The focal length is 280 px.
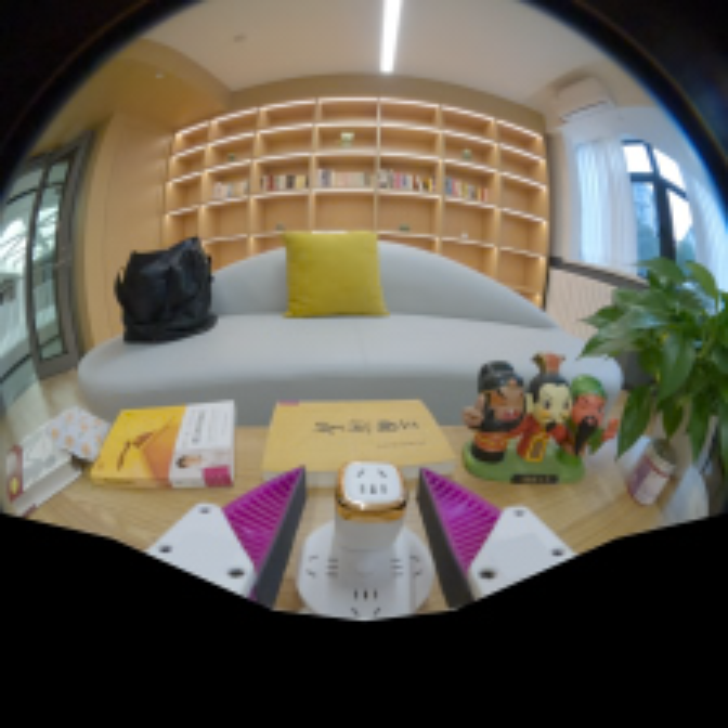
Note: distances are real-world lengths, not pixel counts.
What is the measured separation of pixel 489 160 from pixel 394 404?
283.1 centimetres

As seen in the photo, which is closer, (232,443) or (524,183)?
(232,443)

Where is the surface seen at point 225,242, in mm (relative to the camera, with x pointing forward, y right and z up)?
(2359, -1354, 1181)

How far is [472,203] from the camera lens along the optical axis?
2155 millimetres

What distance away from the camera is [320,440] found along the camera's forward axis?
30.2 centimetres

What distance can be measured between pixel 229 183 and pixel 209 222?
435 millimetres

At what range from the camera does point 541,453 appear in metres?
0.276

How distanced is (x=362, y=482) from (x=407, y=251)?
1.224 m

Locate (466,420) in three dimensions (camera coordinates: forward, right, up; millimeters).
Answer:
(268, 102, -58)

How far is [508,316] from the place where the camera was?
1169mm

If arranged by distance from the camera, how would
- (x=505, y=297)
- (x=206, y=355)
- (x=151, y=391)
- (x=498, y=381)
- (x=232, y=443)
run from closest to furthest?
1. (x=498, y=381)
2. (x=232, y=443)
3. (x=151, y=391)
4. (x=206, y=355)
5. (x=505, y=297)

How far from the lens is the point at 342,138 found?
75.96 inches

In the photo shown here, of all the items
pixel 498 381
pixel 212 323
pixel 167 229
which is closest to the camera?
pixel 498 381

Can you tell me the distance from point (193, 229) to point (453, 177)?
8.677 feet

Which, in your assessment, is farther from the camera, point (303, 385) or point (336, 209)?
point (336, 209)

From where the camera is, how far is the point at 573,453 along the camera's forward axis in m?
0.259

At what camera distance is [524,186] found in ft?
6.970

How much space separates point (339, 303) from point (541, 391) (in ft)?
2.931

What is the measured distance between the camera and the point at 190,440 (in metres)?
0.282

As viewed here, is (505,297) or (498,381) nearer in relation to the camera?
(498,381)

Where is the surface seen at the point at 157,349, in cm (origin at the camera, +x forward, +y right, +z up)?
(71.8, -65.0, 4.3)

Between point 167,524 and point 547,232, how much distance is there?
3.169m

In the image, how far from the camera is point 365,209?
231.9 cm
